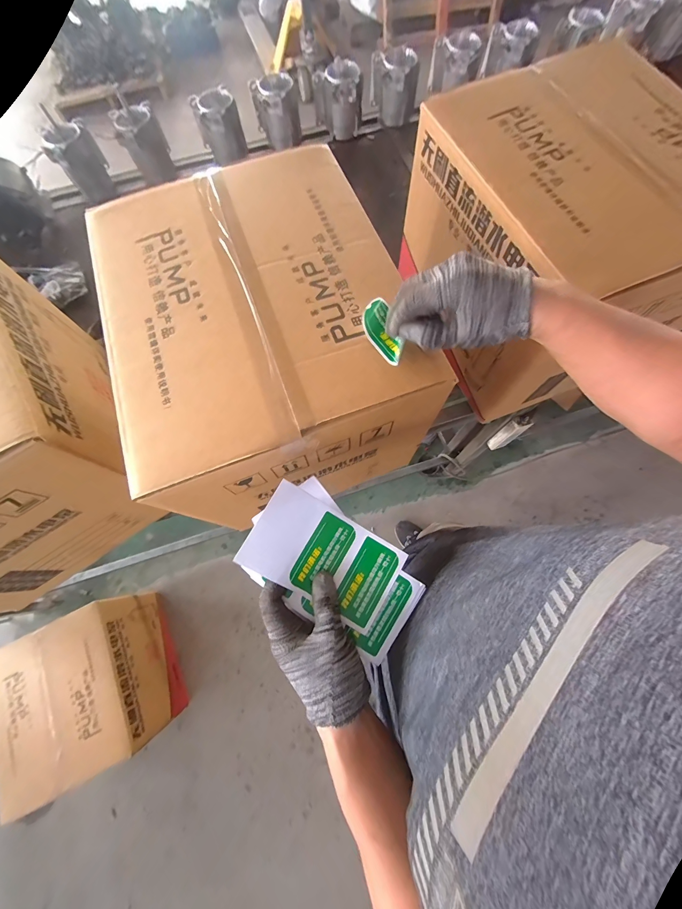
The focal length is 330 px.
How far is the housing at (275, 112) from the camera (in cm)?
96.2
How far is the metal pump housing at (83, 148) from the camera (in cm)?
92.1
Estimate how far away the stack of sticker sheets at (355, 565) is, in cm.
34.6
